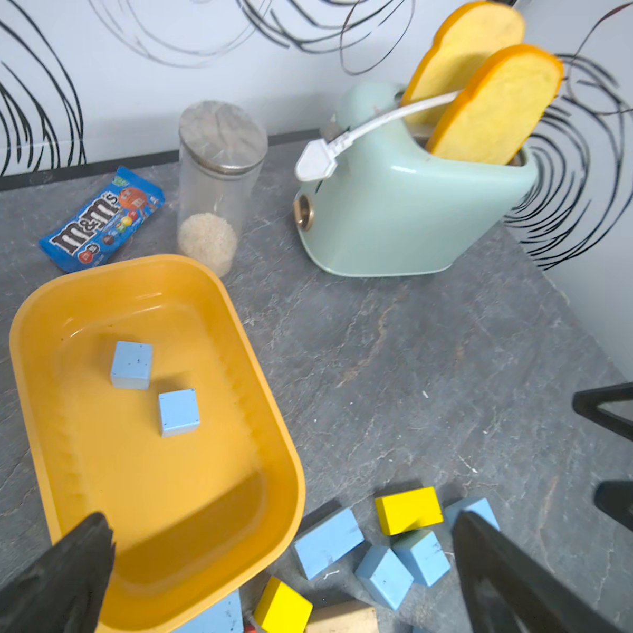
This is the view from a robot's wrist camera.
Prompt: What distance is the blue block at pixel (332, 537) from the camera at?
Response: It's roughly 0.306 meters from the lens.

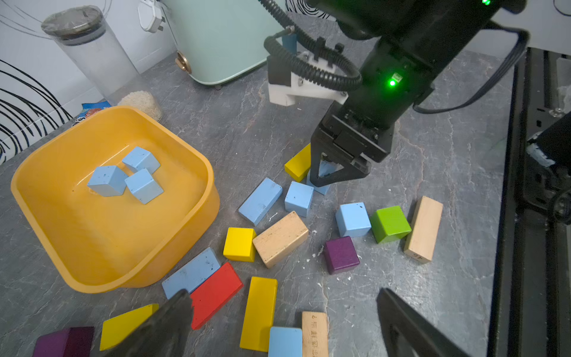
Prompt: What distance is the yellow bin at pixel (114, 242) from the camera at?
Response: It's roughly 0.259 meters from the lens.

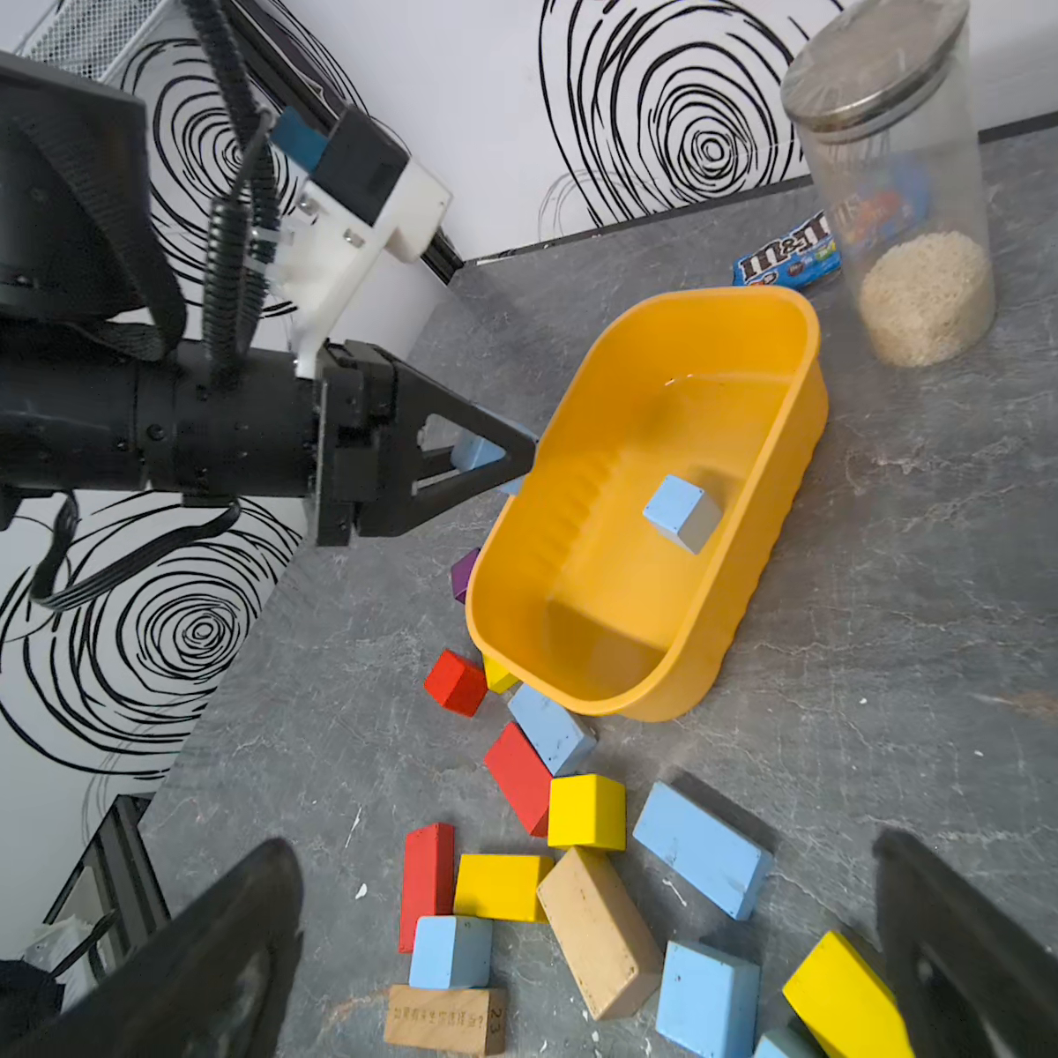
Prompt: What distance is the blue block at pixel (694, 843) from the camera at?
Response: It's roughly 0.274 meters from the lens.

